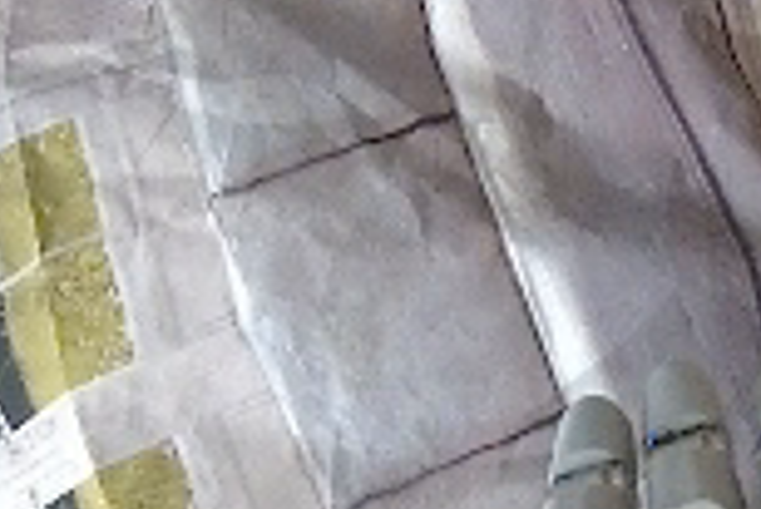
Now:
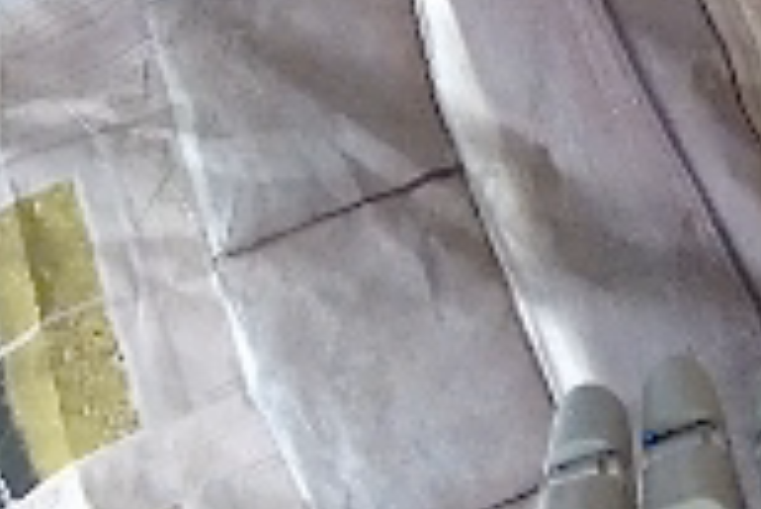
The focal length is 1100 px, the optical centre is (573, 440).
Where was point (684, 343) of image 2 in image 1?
[670, 289]
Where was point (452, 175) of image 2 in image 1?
[446, 121]
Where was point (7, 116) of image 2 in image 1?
[14, 57]
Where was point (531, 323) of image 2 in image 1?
[521, 266]
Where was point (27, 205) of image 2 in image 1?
[30, 143]
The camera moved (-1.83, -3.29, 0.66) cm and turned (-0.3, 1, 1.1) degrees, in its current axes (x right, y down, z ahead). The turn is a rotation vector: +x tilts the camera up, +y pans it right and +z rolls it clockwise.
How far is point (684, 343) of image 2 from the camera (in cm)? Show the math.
Same point in image 1: (670, 289)
Lens distortion: small, but non-square pixels can throw off triangulation
Depth ≈ 59.0 cm
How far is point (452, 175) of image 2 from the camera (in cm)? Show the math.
Same point in image 1: (446, 121)
Lens distortion: small, but non-square pixels can throw off triangulation
Depth ≈ 62.0 cm
